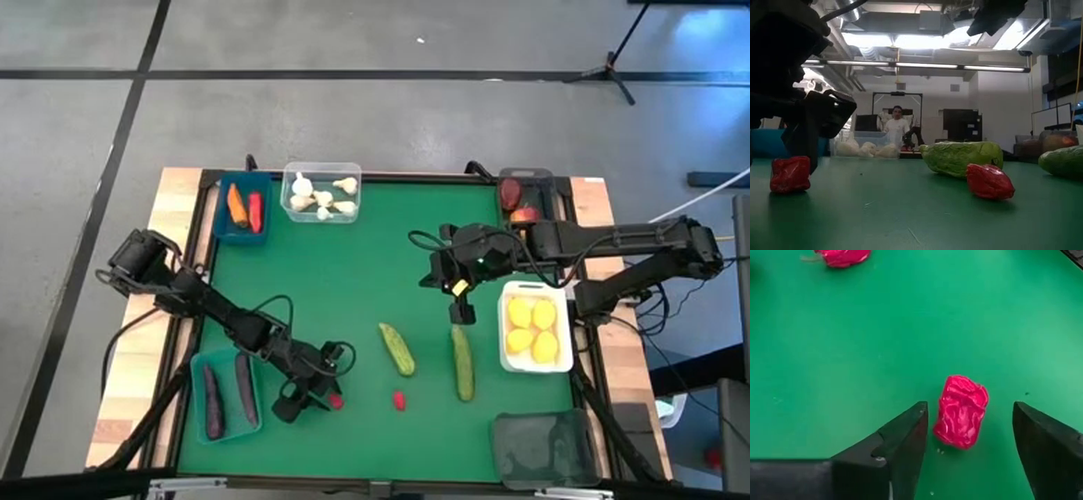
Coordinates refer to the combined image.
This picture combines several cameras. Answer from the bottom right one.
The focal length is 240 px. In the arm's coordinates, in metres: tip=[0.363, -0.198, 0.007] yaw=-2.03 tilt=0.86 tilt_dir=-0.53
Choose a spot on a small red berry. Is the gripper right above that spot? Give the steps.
Small red berry: pixel (961, 411)
Where the gripper would land: (973, 410)
Error right in the image ~ -0.007 m
Error up in the image ~ -0.002 m
Image right, in the arm's axes = (cos(yaw), sin(yaw)) = (cos(-2.03), sin(-2.03)) = (-0.443, -0.896)
Image up, in the arm's axes = (-sin(yaw), cos(yaw)) = (0.896, -0.443)
Move = error right * image right + error up * image up = -0.007 * (-0.443, -0.896) + (-0.002) * (0.896, -0.443) = (0.001, 0.007) m
Target = tip + move = (0.363, -0.198) + (0.001, 0.007) = (0.364, -0.191) m
Length of the move = sqrt(0.001**2 + 0.007**2) = 0.007 m
Lined up (within 0.02 m)? 0.007 < 0.02, so yes
